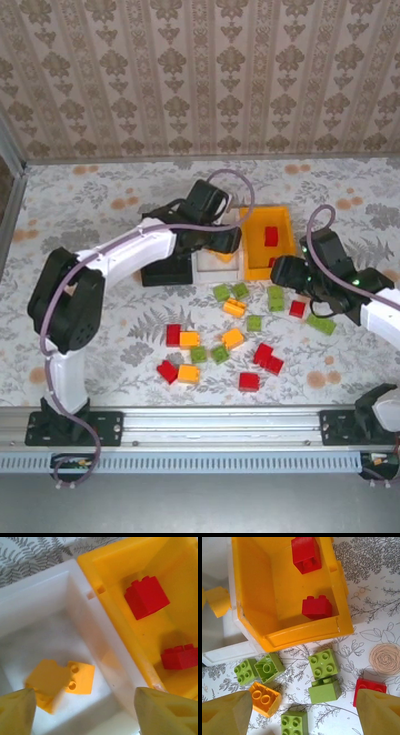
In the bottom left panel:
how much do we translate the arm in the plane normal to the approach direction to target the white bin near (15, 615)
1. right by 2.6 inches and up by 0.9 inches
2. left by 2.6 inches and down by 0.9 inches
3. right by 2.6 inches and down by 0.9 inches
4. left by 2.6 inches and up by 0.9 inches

4

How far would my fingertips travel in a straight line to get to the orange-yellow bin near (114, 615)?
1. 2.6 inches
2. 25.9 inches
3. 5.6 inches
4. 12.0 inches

1

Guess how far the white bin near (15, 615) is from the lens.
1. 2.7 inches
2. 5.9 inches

2

